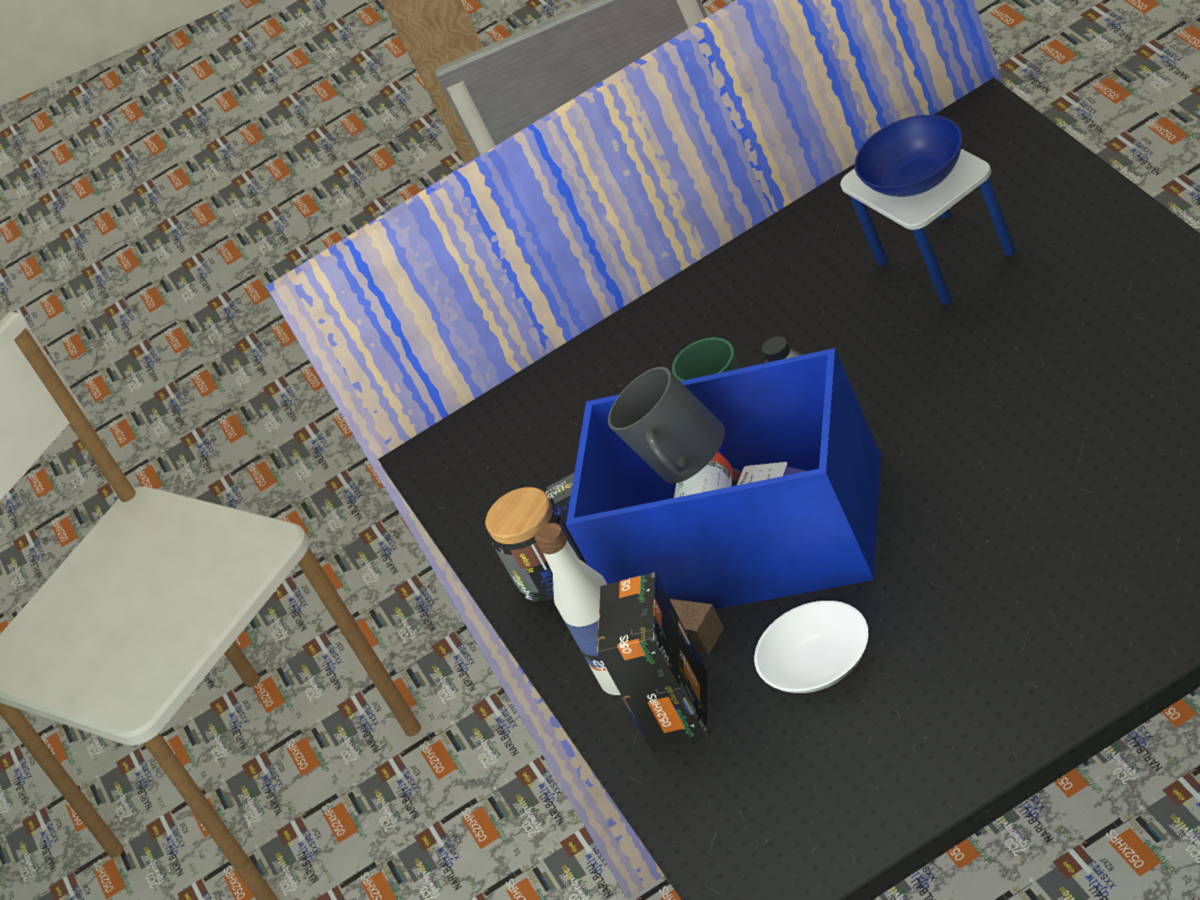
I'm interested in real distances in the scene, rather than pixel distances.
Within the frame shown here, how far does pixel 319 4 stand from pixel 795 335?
3.253 metres

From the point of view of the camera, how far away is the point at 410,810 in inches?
178.09

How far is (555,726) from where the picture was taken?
13.106 feet

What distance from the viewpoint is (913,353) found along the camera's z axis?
340.3 cm

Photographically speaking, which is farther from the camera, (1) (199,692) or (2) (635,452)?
(1) (199,692)

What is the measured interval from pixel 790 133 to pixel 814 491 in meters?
0.744

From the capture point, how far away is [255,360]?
5.586 meters

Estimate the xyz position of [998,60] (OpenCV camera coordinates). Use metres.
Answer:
(0.750, -0.733, 5.384)

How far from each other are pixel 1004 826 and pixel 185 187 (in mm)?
2788

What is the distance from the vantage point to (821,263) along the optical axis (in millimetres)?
3594

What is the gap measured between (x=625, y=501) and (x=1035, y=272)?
1.875ft

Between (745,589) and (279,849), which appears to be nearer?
(745,589)

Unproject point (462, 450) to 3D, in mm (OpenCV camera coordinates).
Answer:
(-173, 1, 3592)

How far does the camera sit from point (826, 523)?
3100 millimetres

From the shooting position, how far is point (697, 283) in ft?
12.006

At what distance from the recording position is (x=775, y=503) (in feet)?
10.128
